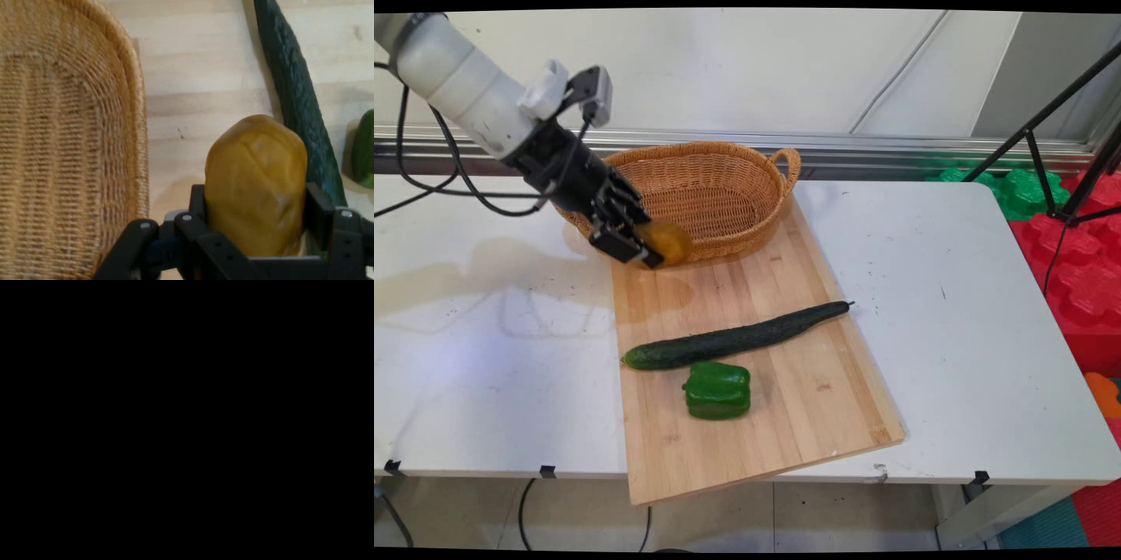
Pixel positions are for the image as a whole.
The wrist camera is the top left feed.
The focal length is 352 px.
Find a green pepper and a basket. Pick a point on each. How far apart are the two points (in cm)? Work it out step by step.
Green pepper: at (365, 149), depth ≈ 33.3 cm
Basket: at (70, 146), depth ≈ 33.3 cm
Difference across the image ≈ 27.6 cm
Depth difference = 33.3 - 33.3 = 0.0 cm
Total distance = √(difference across the image² + depth difference²) = √(27.6² + 0.0²) = 27.6 cm
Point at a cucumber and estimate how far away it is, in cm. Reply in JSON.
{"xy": [295, 99], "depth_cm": 34.7}
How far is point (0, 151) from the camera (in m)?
0.329
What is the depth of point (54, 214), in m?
0.313
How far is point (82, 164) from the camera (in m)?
0.327
